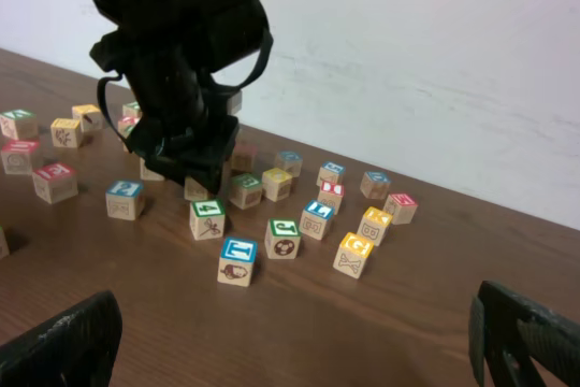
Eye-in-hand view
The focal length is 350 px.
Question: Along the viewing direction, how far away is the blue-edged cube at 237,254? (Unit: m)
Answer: About 0.315 meters.

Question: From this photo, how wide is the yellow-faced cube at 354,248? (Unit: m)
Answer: About 0.029 meters.

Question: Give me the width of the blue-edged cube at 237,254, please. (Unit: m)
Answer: About 0.030 meters.

